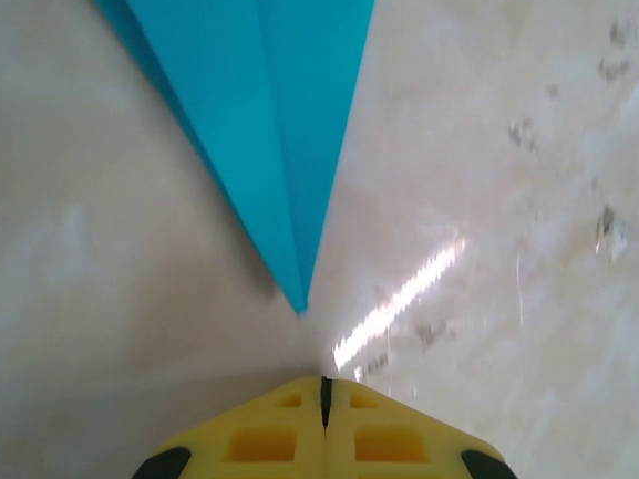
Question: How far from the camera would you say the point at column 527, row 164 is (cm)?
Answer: 11.3

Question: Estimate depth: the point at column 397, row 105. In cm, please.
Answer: 10.2

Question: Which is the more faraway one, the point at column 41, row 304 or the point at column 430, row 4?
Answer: point at column 430, row 4

